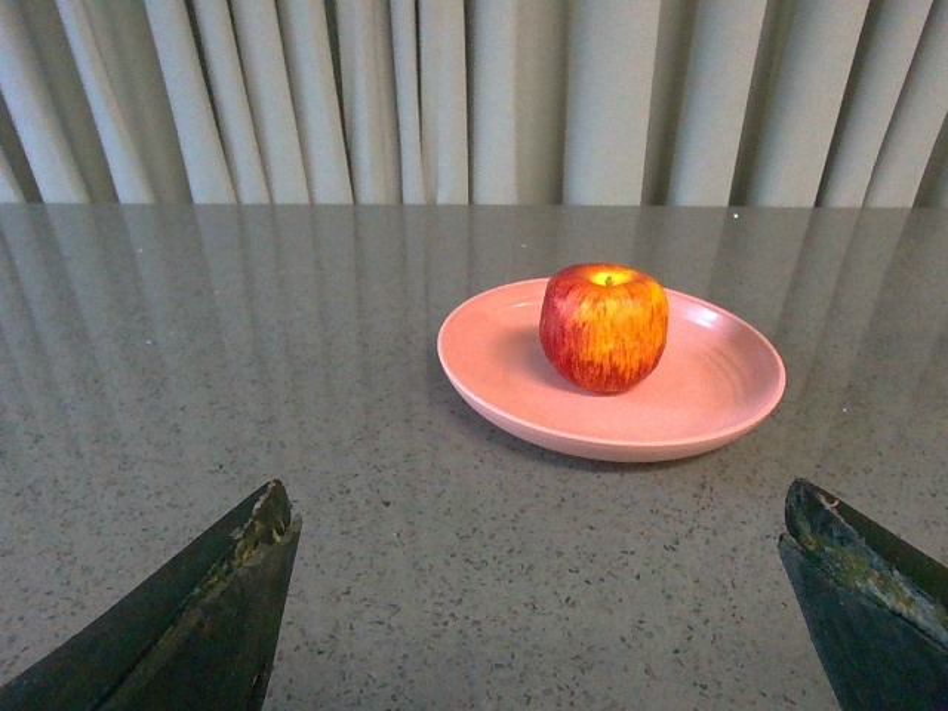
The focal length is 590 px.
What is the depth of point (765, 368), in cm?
32.4
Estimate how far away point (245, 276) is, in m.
0.513
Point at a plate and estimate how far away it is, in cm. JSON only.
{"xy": [710, 402], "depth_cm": 32.8}
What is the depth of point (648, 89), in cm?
65.1
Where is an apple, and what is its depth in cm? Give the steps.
Location: (605, 328)
Edge pixels: (593, 391), (614, 264)
Size in pixels = sqrt((614 - 593)^2 + (391 - 264)^2) = 129 px
Physical size ≈ 7.2 cm
Depth = focal length * physical size / size in pixels = 590 * 7.2 / 129 = 32.9 cm
